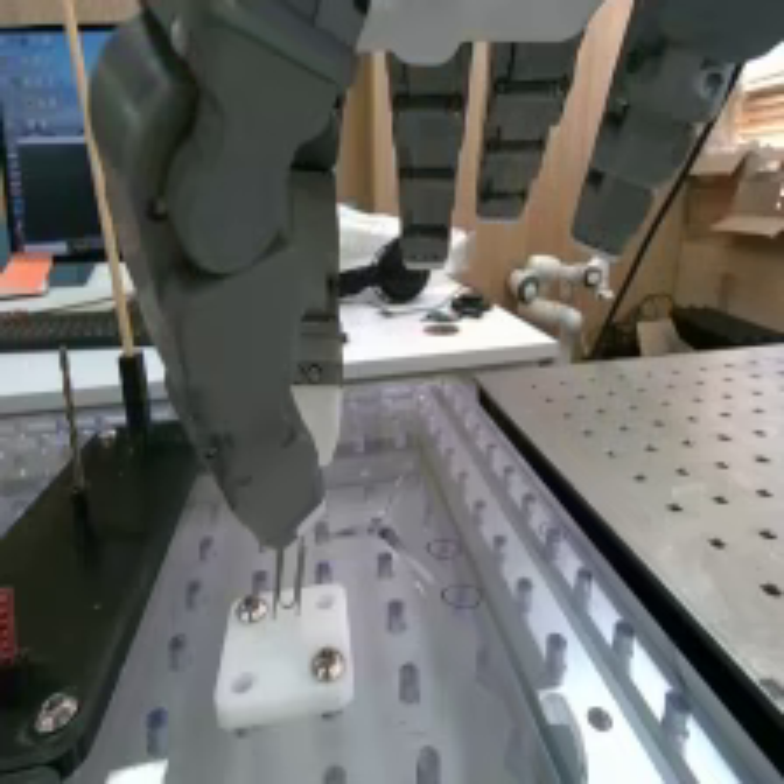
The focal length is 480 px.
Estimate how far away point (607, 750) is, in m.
0.128
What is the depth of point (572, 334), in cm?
260.2
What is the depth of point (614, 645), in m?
0.156
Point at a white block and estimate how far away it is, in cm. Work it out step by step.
Pixel: (281, 656)
Endpoints: (225, 635), (348, 635)
Size in pixels = 348 − 225 = 123 px
Real size ≈ 3.9 cm
Distance from the camera = focal length × real size ÷ size in pixels = 480 × 3.9 ÷ 123 = 15.2 cm
